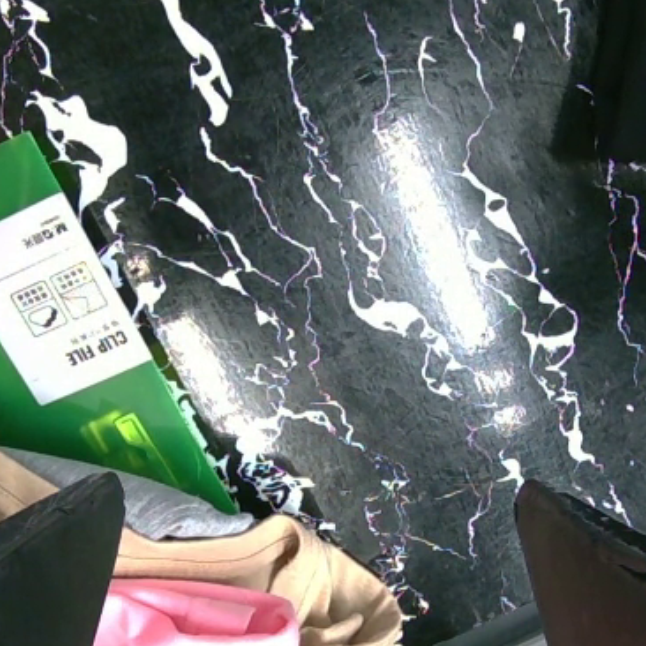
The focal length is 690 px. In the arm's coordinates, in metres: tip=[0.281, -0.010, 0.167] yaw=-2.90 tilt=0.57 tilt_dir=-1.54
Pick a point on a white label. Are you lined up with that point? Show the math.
White label: at (48, 300)
Going straight down, the gripper lands at: (275, 344)
Offset right in the picture ≈ -0.090 m
Offset up in the picture ≈ 0.021 m
Picture right, in the arm's axes = (cos(yaw), sin(yaw)) = (cos(-2.90), sin(-2.90)) = (-0.971, -0.239)
Picture up, in the arm's axes = (-sin(yaw), cos(yaw)) = (0.239, -0.971)
Move = offset right × picture right + offset up × picture up = -0.090 × (-0.971, -0.239) + 0.021 × (0.239, -0.971) = (0.092, 0.001) m
Goal = tip + move = (0.281, -0.010) + (0.092, 0.001) = (0.373, -0.009) m
Length of the move = √(0.092² + 0.001²) = 0.092 m
Lined up (within 0.02 m)? 0.092 ≥ 0.02, so no
